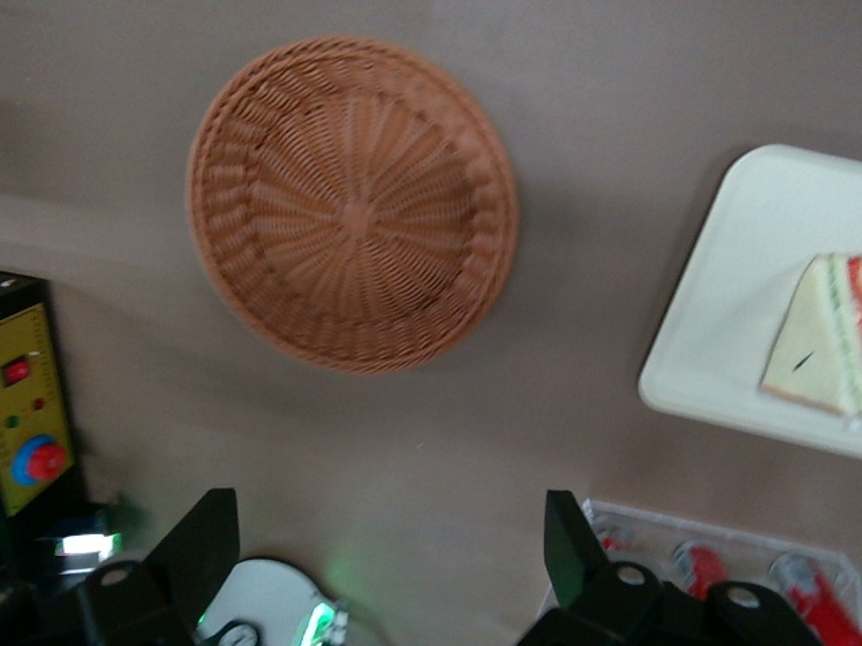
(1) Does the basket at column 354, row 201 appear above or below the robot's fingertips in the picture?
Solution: The basket at column 354, row 201 appears above the robot's fingertips in the picture.
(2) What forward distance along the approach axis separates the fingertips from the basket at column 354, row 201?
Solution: 350 mm.
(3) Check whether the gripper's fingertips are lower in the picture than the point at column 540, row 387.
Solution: Yes.
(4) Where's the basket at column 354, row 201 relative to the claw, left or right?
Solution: From what I can see, left.
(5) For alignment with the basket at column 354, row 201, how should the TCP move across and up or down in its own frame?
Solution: It's 61 mm left and 117 mm up in the gripper's frame.
